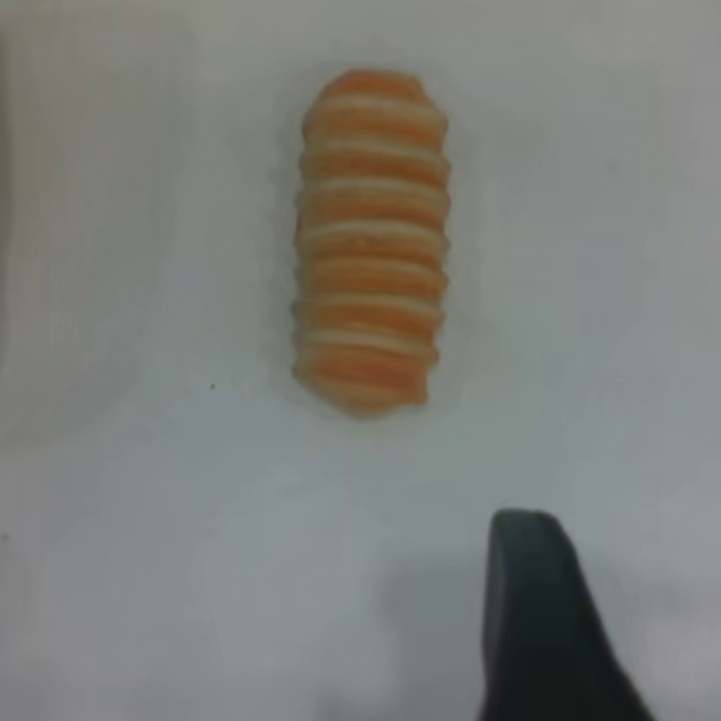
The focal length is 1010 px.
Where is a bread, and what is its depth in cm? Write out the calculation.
Pixel: (372, 203)
Opposite edges: (369, 414), (376, 71)
Size in pixels = √((376 - 369)² + (414 - 71)²) = 343 px
Actual size ≈ 14.4 cm
Depth = focal length · actual size / size in pixels = 1010 · 14.4 / 343 = 42.4 cm
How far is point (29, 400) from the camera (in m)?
0.425
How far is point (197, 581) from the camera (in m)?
0.407
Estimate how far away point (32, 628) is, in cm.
40.4
